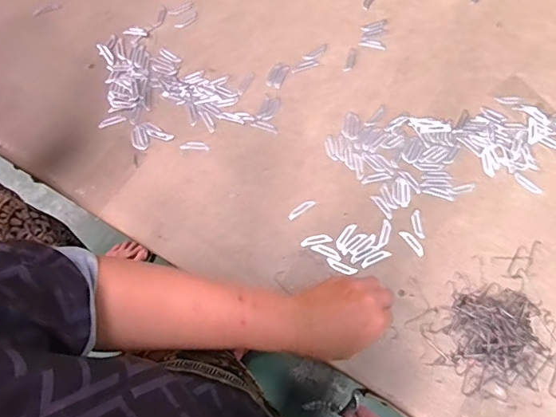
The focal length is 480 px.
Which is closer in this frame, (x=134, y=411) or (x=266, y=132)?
(x=134, y=411)

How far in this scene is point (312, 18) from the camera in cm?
66.2

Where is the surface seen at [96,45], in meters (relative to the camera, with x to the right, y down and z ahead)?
(-0.245, -0.222, 0.665)

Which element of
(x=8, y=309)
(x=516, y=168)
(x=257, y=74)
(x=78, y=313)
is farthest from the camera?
(x=257, y=74)

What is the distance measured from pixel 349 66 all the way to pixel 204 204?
0.264m

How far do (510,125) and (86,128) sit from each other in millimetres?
540

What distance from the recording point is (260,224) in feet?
1.871

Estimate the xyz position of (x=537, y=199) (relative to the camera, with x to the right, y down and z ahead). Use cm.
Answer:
(30.7, -1.0, 54.9)

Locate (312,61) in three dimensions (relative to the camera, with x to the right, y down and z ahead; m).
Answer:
(0.047, -0.196, 0.639)

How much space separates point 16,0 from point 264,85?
391 millimetres

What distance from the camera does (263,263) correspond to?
21.80 inches

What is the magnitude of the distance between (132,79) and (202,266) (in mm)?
275

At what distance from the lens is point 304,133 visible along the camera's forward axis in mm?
604

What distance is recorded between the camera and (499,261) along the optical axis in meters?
0.534

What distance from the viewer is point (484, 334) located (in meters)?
0.497

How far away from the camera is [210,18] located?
67.5 centimetres

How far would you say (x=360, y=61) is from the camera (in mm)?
632

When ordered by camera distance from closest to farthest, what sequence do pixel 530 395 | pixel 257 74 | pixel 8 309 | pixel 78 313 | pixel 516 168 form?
pixel 8 309, pixel 78 313, pixel 530 395, pixel 516 168, pixel 257 74

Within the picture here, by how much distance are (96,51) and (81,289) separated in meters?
0.431

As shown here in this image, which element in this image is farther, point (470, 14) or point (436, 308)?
point (470, 14)

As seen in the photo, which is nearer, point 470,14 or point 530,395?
point 530,395

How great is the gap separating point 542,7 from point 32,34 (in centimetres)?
70.7

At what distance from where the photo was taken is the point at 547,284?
521 mm
